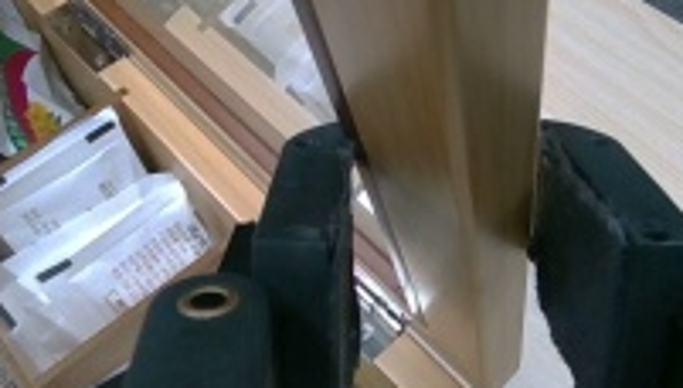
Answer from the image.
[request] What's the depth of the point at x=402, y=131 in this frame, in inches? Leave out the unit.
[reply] 3.3
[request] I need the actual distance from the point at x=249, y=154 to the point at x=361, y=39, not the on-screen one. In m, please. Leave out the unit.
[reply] 0.150
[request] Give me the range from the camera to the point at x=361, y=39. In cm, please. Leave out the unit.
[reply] 7.6
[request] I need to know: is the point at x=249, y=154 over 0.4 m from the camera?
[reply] no
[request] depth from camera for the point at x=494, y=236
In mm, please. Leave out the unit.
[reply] 94
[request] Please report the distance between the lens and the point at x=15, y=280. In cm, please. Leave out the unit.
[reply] 22.0
